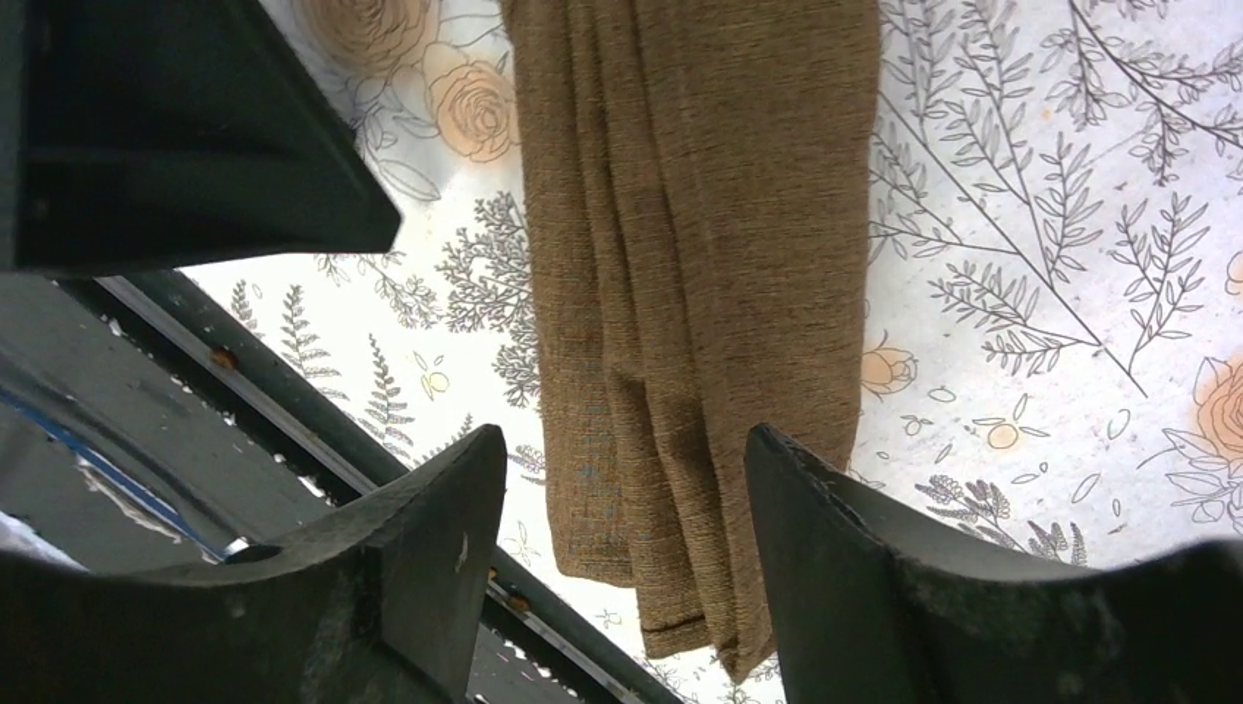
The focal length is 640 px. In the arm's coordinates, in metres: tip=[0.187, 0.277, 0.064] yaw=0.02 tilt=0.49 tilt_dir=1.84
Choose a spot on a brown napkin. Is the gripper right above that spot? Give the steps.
Brown napkin: pixel (696, 101)
Going straight down, the gripper lands at: (638, 385)
Gap right in the picture ≈ 0.013 m
Gap up in the picture ≈ 0.072 m
Picture right, in the arm's axes = (cos(yaw), sin(yaw)) = (cos(0.02), sin(0.02)) = (1.000, 0.020)
Picture up, in the arm's axes = (-sin(yaw), cos(yaw)) = (-0.020, 1.000)
Move = gap right × picture right + gap up × picture up = 0.013 × (1.000, 0.020) + 0.072 × (-0.020, 1.000) = (0.012, 0.072) m
Target = tip + move = (0.187, 0.277) + (0.012, 0.072) = (0.199, 0.349) m
Distance to move = √(0.012² + 0.072²) = 0.073 m
Lined up (within 0.02 m)? 0.073 ≥ 0.02, so no
